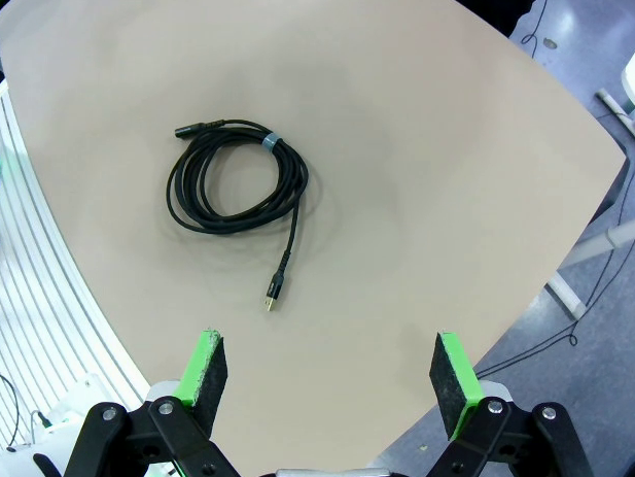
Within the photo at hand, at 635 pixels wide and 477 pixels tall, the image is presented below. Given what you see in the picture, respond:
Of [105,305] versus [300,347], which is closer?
[300,347]

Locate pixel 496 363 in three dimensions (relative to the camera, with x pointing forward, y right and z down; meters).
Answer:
(1.149, 0.626, 0.433)

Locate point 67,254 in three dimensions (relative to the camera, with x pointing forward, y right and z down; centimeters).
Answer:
(52.9, -42.1, 2.6)

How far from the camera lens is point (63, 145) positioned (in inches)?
16.26

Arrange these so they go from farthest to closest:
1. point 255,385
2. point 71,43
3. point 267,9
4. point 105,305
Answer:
point 71,43
point 267,9
point 105,305
point 255,385

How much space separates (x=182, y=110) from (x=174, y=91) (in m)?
0.037

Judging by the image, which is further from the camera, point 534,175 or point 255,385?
point 534,175

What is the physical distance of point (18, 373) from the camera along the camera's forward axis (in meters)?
0.485

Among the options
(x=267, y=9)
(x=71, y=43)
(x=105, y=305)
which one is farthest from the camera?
(x=71, y=43)

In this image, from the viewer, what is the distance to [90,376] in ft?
1.541

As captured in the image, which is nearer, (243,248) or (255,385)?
(255,385)

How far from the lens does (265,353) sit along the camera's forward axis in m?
0.335

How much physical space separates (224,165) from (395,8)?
310mm

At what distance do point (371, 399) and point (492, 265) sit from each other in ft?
0.572

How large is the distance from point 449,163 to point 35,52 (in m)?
0.715

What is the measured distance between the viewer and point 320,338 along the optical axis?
33.5 cm

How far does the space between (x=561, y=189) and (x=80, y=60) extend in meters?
0.688

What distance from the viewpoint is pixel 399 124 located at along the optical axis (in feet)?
1.253

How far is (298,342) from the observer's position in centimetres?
33.6

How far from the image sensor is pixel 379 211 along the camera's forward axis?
1.181ft

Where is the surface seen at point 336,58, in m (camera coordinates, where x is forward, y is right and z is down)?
(0.408, 0.022, -0.214)

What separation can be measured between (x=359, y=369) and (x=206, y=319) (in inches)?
6.06

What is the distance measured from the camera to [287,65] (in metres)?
0.411
